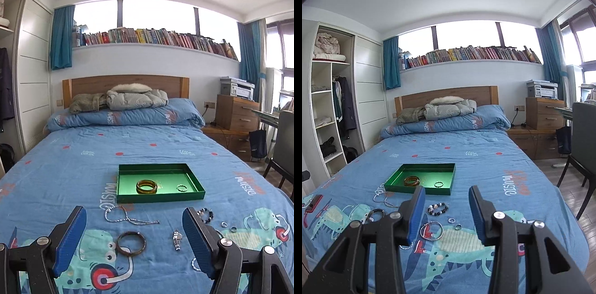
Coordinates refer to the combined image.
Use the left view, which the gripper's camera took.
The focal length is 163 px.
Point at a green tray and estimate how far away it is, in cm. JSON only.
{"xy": [194, 195], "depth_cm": 51.8}
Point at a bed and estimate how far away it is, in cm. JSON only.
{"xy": [183, 149], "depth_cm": 97.0}
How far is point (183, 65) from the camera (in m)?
1.730
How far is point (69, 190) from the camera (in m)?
0.577
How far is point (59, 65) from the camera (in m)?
1.555
